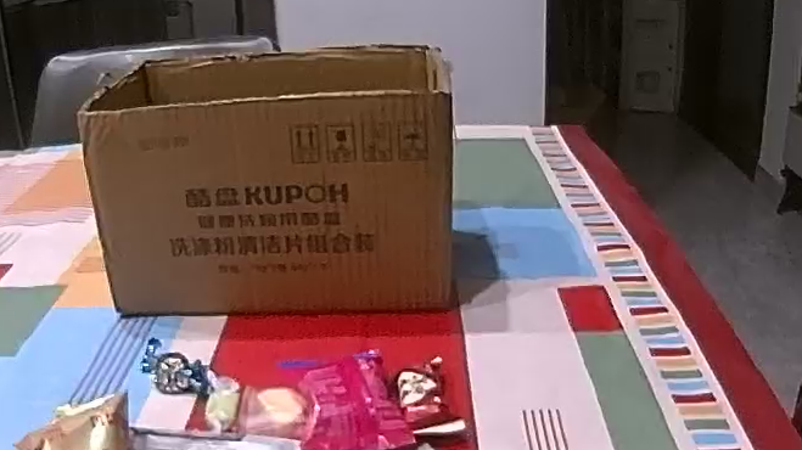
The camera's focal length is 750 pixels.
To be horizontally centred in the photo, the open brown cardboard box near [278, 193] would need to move right.
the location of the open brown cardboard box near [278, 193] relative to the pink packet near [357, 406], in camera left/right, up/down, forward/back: 4.6 cm to the left, 11.8 cm up and 8.5 cm forward
